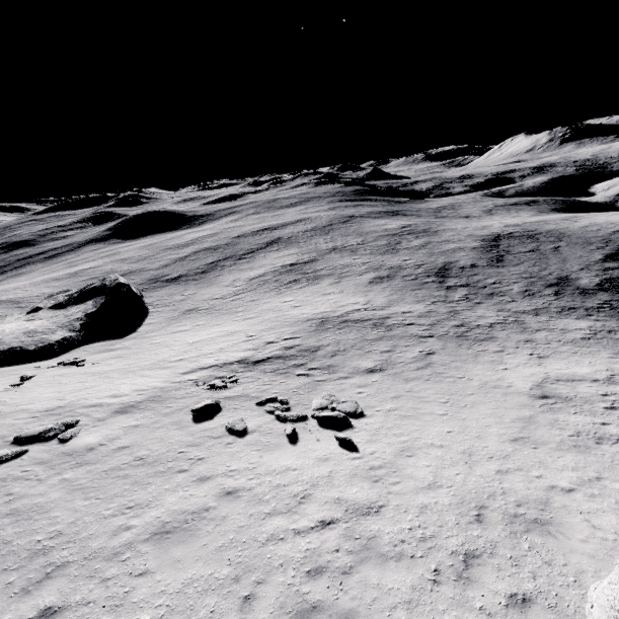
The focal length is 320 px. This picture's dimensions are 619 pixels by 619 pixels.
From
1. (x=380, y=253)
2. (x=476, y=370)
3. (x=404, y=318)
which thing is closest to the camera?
(x=476, y=370)

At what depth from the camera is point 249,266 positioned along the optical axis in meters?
58.3

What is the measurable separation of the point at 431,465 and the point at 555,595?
13.7 feet

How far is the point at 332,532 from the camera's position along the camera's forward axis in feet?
26.0

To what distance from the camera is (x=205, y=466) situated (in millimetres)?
10675

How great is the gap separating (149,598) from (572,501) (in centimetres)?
1064

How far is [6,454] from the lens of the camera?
38.1 feet

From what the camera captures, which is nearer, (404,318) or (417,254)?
(404,318)

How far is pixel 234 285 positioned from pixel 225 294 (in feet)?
12.8

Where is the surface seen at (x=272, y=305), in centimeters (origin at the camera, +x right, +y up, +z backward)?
(-415, 47, -3582)

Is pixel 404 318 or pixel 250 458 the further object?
pixel 404 318

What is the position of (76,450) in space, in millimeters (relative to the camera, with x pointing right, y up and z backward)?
(-8626, -5203, -11955)

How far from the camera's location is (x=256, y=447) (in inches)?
461

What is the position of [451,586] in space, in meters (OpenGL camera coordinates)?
(2.88, -5.61, -6.59)

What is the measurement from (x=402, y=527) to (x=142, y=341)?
91.5 feet

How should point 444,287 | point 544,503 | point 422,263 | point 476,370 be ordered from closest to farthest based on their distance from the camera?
point 544,503 → point 476,370 → point 444,287 → point 422,263

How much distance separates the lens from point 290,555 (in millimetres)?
7368

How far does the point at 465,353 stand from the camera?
66.8 ft

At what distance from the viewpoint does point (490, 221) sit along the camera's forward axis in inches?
2900

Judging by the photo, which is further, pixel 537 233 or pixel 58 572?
pixel 537 233

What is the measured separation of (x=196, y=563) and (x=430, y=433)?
8.81 metres

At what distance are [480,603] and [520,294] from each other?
31949 millimetres

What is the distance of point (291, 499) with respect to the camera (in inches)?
356
